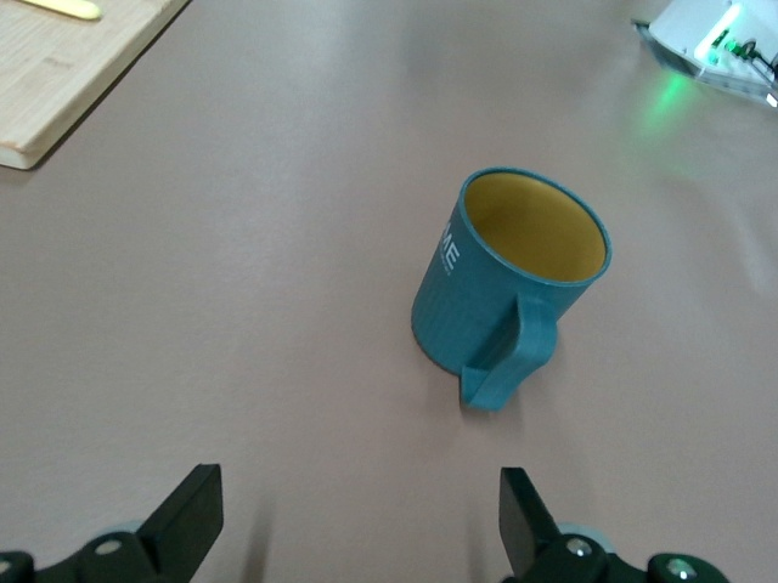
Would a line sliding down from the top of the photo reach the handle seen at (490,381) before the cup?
no
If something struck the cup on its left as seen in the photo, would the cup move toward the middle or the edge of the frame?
the edge
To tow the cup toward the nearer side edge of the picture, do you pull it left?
no
